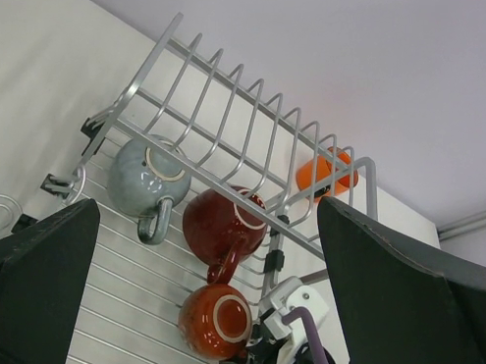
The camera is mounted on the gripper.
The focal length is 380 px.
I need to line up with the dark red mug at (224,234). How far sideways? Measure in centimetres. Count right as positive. 2.2
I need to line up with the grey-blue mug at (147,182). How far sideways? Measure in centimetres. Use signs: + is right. -6.5
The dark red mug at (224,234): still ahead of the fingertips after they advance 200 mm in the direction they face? no
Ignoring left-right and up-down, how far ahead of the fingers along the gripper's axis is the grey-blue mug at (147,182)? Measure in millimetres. 172
